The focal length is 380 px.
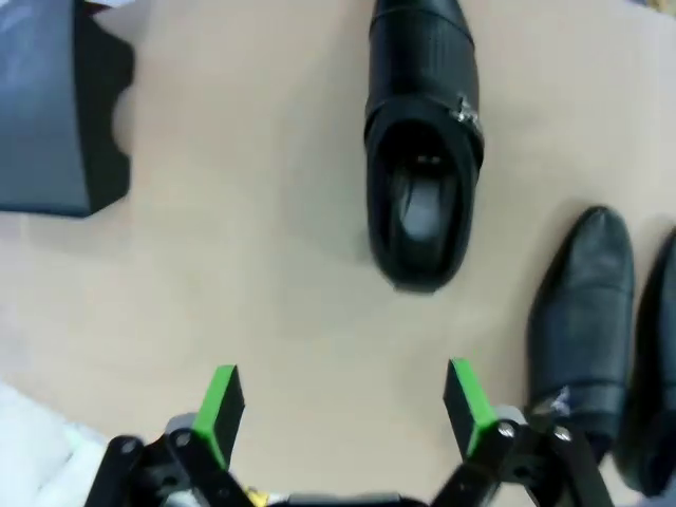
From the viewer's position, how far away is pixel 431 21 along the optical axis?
9.36 inches

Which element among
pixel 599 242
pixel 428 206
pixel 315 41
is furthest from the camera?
pixel 315 41

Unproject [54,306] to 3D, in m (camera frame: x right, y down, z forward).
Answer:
(-0.400, 0.066, 0.437)

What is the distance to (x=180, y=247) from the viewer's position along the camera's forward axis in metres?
0.371

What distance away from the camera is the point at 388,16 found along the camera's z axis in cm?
24.6

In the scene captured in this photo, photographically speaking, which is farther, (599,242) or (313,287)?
(313,287)

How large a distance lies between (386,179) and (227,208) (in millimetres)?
178

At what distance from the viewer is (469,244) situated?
315 millimetres

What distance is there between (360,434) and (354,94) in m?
0.335

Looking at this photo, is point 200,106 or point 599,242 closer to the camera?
point 599,242

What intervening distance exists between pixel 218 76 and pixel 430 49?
0.201m

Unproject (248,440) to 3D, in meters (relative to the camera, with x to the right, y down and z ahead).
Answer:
(-0.105, 0.215, 0.414)

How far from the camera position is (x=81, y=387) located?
0.462 meters

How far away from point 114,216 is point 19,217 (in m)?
0.217

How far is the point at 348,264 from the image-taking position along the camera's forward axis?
0.340 meters

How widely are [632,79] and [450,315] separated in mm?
286

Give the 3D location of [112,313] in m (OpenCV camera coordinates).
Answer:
(-0.275, 0.065, 0.412)

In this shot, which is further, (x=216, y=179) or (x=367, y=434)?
(x=367, y=434)

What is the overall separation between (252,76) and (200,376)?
321mm

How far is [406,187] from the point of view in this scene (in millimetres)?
238

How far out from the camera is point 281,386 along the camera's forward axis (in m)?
0.384

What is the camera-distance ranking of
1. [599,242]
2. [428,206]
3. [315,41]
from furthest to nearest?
[315,41] > [599,242] > [428,206]

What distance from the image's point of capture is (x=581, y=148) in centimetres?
27.6
